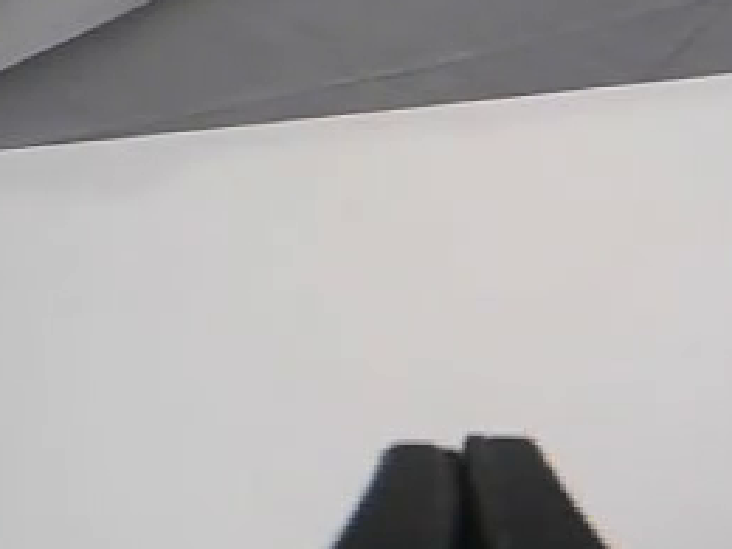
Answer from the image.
Input: Is the spot at pixel <1, 38> less than 650 mm out from the lens?
(A) No
(B) Yes
Output: (A)
Input: Find the distance between the spot at pixel <63, 21> and the camera.
(A) 973 mm
(B) 1526 mm
(C) 3753 mm
(D) 2393 mm
Output: (A)
Input: whats closer to the camera the spot at pixel <392, 57> or the spot at pixel <144, 437>
(A) the spot at pixel <144, 437>
(B) the spot at pixel <392, 57>
Output: (A)
Input: For the log: distance between the spot at pixel <347, 311> and the spot at pixel <1, 38>?
(A) 327 mm
(B) 1556 mm
(C) 925 mm
(D) 550 mm
Output: (D)
Input: Which of the spot at pixel <617, 105> and the spot at pixel <347, 311> is at the greater distance from the camera?
(A) the spot at pixel <347, 311>
(B) the spot at pixel <617, 105>
Output: (B)
Input: Please tell me the depth of the spot at pixel <544, 218> as seen from the camera.
(A) 122 mm
(B) 260 mm
(C) 553 mm
(D) 1175 mm
Output: (C)
Input: Between the spot at pixel <544, 218> and the spot at pixel <617, 105>, what's the distance?
(A) 105 mm
(B) 57 mm
Output: (A)
